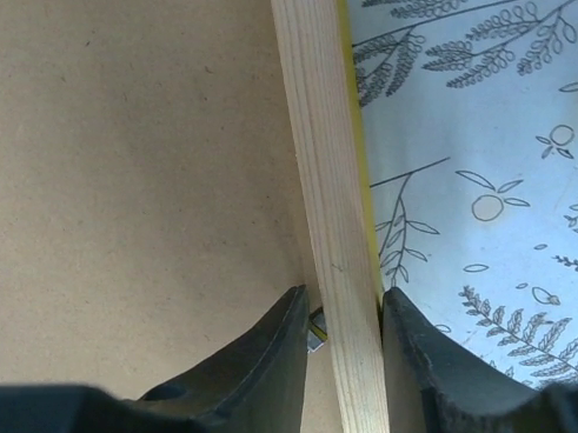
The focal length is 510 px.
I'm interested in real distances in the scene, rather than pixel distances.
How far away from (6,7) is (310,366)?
0.129 metres

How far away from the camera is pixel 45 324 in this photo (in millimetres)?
179

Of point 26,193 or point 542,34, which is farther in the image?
point 26,193

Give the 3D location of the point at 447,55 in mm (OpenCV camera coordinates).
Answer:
(42, -42, 130)

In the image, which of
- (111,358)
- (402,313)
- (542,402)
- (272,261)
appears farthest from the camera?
(111,358)

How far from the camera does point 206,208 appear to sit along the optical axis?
15.6 cm

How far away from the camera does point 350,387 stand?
15.4cm

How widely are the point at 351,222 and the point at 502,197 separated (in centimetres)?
4.4

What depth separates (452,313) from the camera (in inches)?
6.01

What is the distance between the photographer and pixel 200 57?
0.142 meters

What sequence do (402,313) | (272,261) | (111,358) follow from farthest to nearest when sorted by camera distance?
(111,358) > (272,261) > (402,313)

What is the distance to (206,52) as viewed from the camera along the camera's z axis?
0.465 ft

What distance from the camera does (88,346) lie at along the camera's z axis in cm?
17.9

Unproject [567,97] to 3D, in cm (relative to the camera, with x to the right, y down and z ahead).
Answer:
(7.3, -3.1, 12.7)

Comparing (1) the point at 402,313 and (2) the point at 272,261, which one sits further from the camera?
(2) the point at 272,261

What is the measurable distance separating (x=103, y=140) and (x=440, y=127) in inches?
3.81

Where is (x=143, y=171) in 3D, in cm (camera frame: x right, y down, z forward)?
(-4.2, -1.3, 15.6)

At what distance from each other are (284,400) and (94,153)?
113 millimetres

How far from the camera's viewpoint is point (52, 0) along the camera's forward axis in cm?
14.6

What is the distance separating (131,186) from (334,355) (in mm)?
79

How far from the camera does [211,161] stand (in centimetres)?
15.1

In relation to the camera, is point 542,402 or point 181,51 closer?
point 542,402
